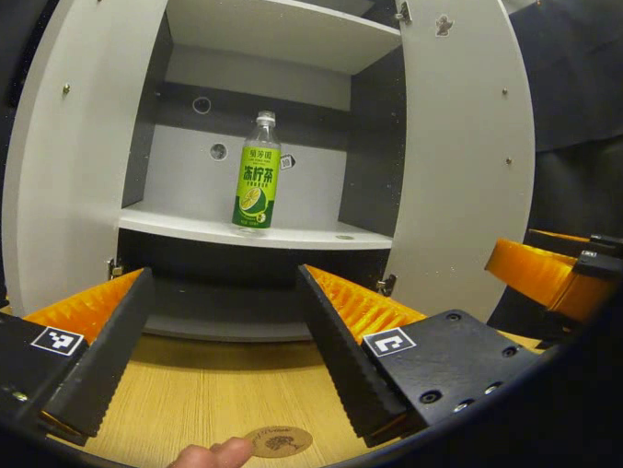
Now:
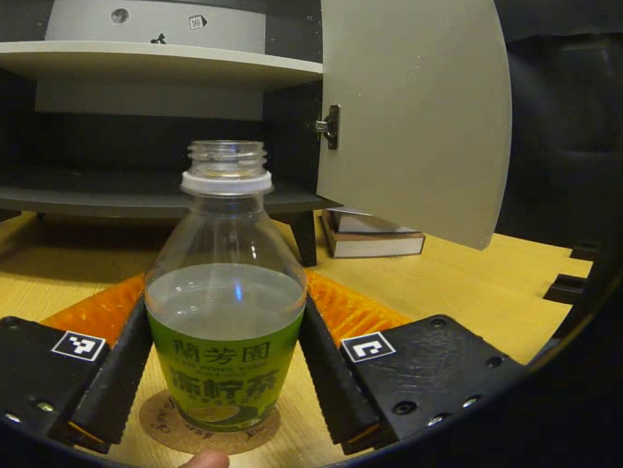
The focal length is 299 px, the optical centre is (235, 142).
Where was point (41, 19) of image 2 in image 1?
[145, 147]
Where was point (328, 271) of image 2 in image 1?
hidden
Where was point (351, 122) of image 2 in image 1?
[402, 289]
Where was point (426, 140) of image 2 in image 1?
hidden
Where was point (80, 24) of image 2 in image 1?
[182, 157]
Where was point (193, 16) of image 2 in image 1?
[284, 156]
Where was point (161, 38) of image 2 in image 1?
hidden
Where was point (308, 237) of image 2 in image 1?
hidden
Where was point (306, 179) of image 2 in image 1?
hidden
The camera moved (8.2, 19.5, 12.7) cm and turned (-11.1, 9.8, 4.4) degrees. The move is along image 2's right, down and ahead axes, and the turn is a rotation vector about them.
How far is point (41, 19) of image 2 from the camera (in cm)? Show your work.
Match in image 1: (145, 147)
Lens distortion: too large to triangulate
Depth by eye ≈ 45.0 cm
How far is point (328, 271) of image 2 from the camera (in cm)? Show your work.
Match in image 1: hidden, so can't triangulate
Depth by eye ≈ 39.1 cm
